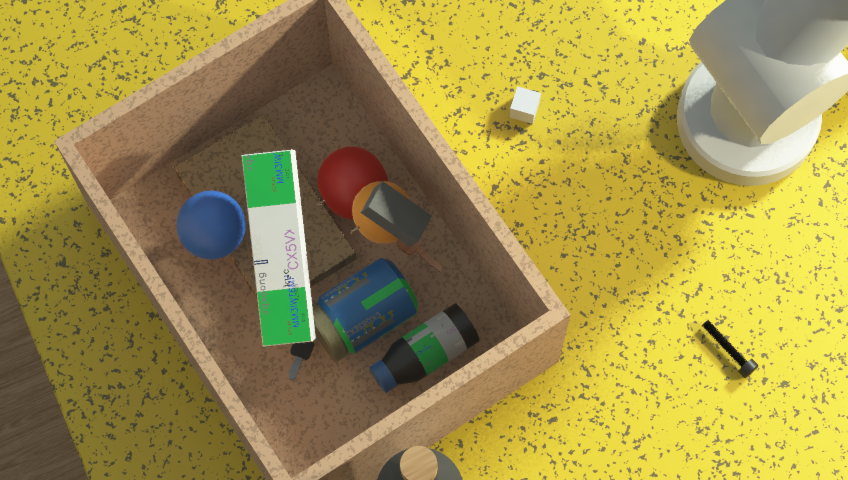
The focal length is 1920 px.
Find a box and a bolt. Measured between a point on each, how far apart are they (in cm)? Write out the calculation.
Box: at (278, 247), depth ≈ 178.4 cm
Bolt: at (730, 349), depth ≈ 186.3 cm
Difference in the image plane ≈ 44.4 cm
Depth difference = 186.3 − 178.4 = 7.9 cm
Distance = √(difference in the image plane² + depth difference²) = √(44.4² + 7.9²) = 45.1 cm
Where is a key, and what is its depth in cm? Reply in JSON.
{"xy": [299, 355], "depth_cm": 187.0}
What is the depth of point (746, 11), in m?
1.76
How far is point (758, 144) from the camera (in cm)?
189.8
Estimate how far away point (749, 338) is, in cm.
187.9
